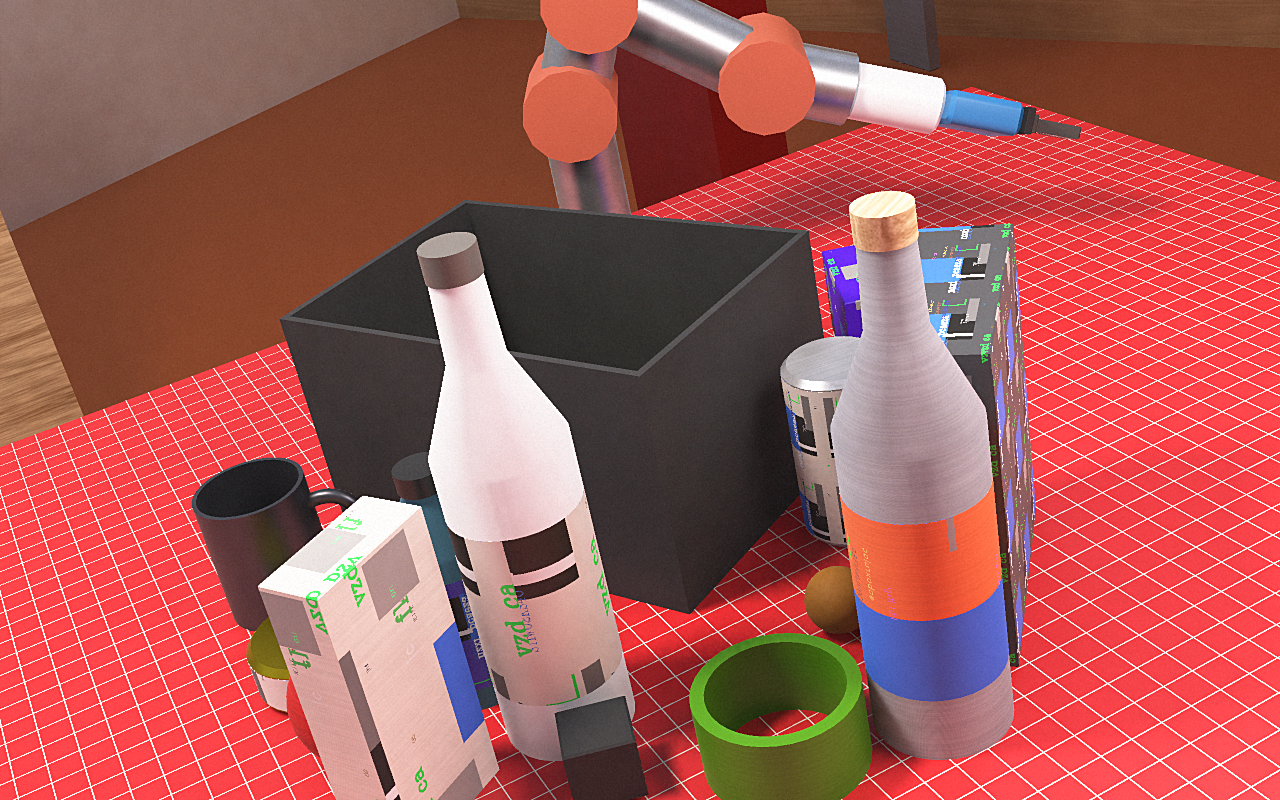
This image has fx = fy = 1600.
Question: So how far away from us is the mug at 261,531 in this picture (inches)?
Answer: 40.3 inches

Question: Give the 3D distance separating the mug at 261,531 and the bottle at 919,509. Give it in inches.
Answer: 18.1 inches

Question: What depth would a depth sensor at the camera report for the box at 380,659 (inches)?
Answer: 31.4 inches

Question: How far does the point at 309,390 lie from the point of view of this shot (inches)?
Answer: 43.3 inches

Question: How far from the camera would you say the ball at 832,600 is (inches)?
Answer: 36.3 inches

